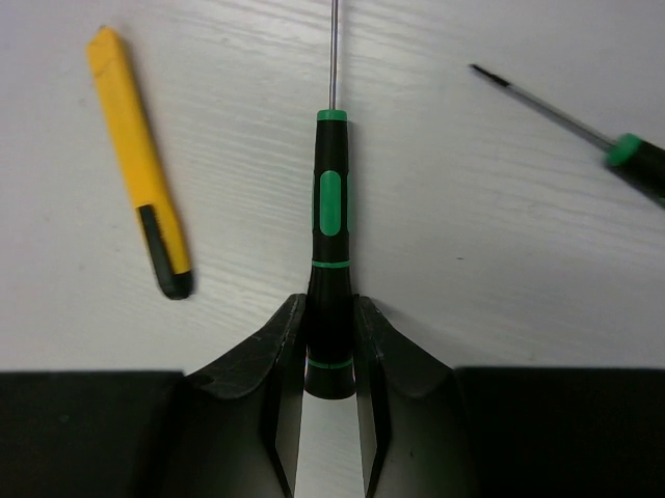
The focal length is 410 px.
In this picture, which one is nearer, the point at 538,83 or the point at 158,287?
the point at 538,83

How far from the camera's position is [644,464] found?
0.028 meters

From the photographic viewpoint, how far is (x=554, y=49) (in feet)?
0.401

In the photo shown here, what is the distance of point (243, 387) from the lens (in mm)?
68

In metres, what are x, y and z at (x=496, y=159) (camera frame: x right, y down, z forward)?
(0.054, -0.028, 0.131)

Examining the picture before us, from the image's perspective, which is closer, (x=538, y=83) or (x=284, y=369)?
(x=284, y=369)

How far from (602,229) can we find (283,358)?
10.9cm

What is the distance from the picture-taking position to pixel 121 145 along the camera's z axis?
0.493 ft

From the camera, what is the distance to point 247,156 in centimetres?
14.8

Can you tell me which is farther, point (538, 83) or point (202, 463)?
point (538, 83)

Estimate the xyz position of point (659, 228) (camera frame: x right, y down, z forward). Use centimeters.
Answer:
(10.2, -0.6, 12.5)

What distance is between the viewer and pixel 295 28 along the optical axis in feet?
0.449

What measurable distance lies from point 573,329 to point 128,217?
0.169m

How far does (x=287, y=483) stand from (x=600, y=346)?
114 millimetres

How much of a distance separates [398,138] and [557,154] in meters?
0.050

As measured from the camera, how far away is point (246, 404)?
47 mm

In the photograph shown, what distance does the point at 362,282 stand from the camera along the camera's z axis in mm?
148

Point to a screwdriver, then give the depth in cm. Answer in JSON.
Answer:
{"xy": [330, 208], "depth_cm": 13.4}
